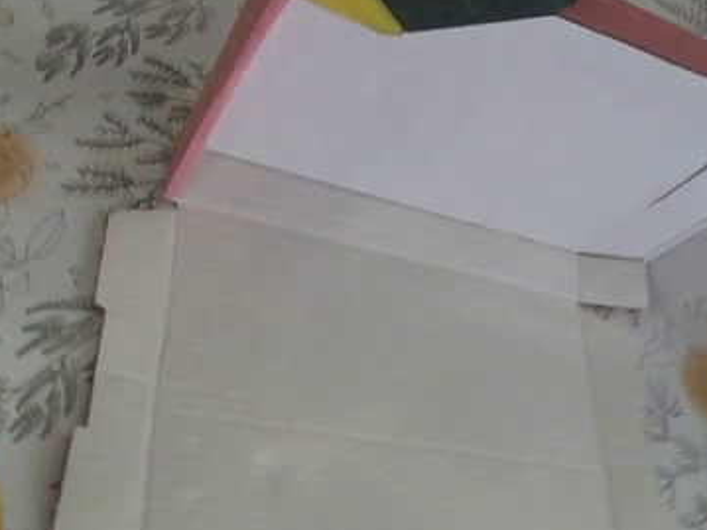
How far are pixel x=347, y=454 and pixel x=113, y=365 from each other in inches?
Answer: The distance is about 3.4 inches.
please estimate depth for pixel x=438, y=213
Answer in inches.
Answer: Maybe 13.5 inches.
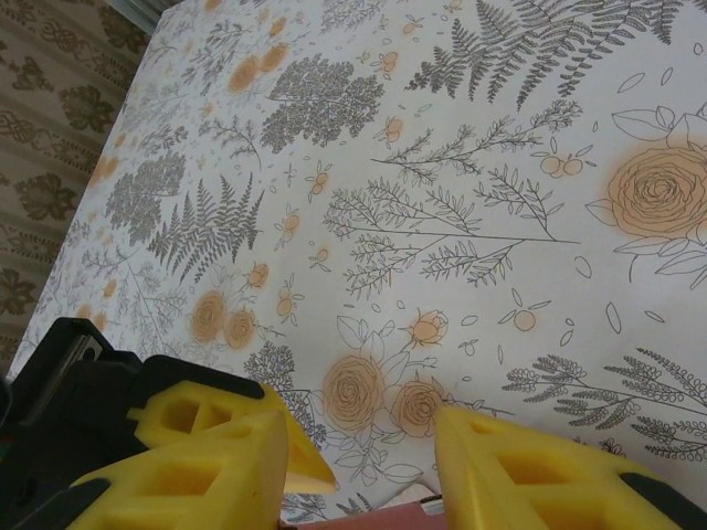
How far are pixel x=120, y=145 and pixel x=369, y=27 from each other in inches?
Answer: The distance is about 14.9 inches.
please estimate depth for pixel x=225, y=173
Answer in inches.
Answer: Maybe 14.8 inches.
